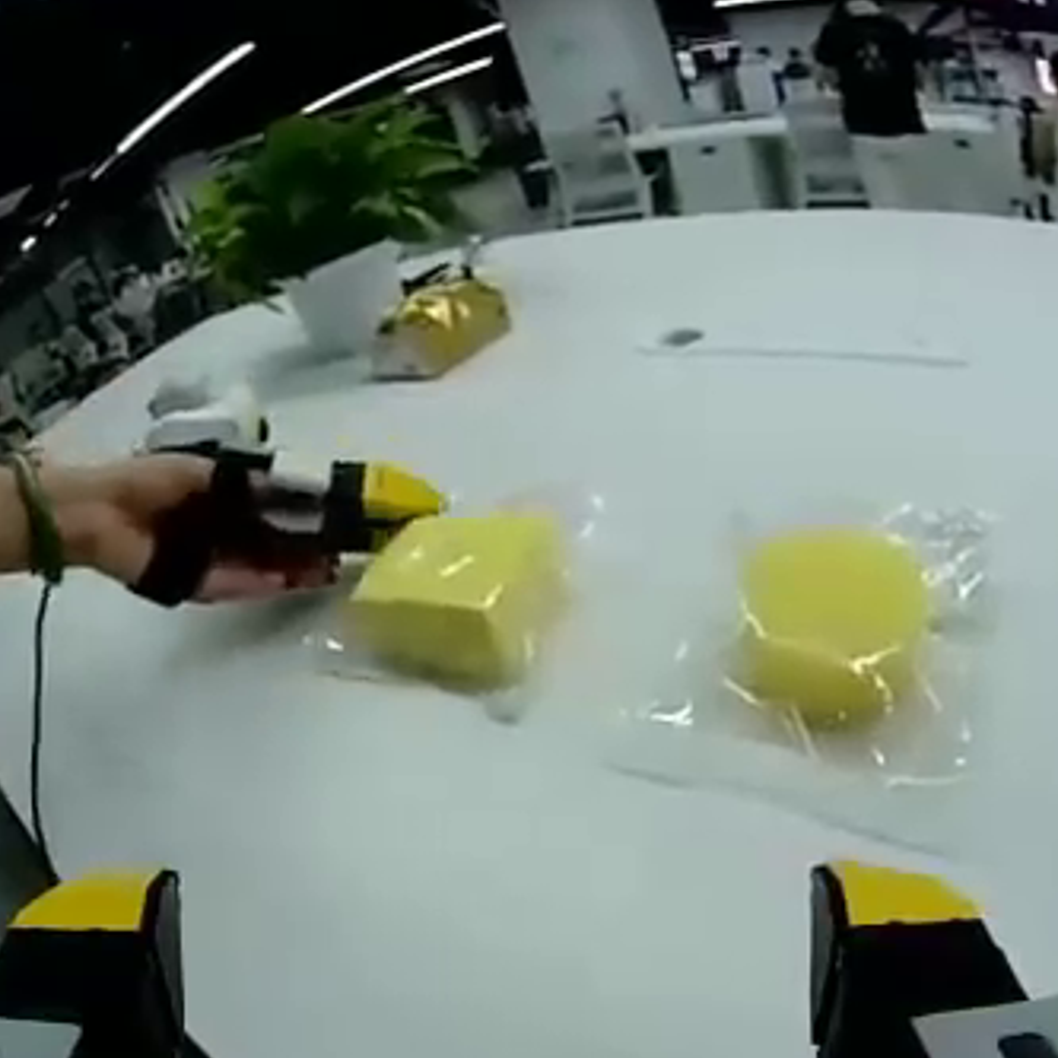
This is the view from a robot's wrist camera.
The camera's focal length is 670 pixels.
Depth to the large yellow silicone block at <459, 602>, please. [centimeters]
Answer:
That's 29.1cm.
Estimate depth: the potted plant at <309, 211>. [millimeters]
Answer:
The depth is 654mm.
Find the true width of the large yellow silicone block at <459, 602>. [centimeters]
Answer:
That'd be about 10.1cm.
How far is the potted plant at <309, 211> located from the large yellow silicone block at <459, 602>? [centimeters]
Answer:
~59.4cm
